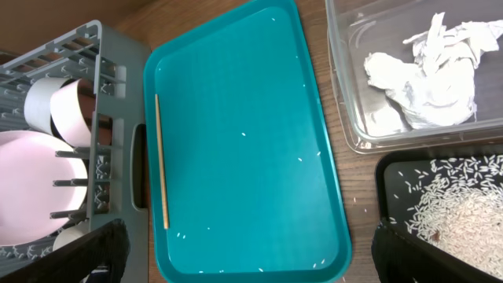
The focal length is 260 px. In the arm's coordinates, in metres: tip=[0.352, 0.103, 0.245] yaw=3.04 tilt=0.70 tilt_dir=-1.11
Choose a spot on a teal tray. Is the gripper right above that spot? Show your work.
Teal tray: at (257, 231)
Where the gripper would land: (331, 195)
Offset right in the picture: about -0.101 m
Offset up in the picture: about -0.053 m
Picture right, in the arm's axes = (cos(yaw), sin(yaw)) = (cos(3.04), sin(3.04)) = (-0.995, 0.101)
Picture up, in the arm's axes = (-sin(yaw), cos(yaw)) = (-0.101, -0.995)
Move = offset right * picture right + offset up * picture up = -0.101 * (-0.995, 0.101) + (-0.053) * (-0.101, -0.995) = (0.106, 0.043) m
Goal = tip + move = (0.352, 0.103) + (0.106, 0.043) = (0.458, 0.146) m
Length of the move = sqrt(0.106^2 + 0.043^2) = 0.114 m
Lined up (within 0.02 m)? 0.114 >= 0.02, so no
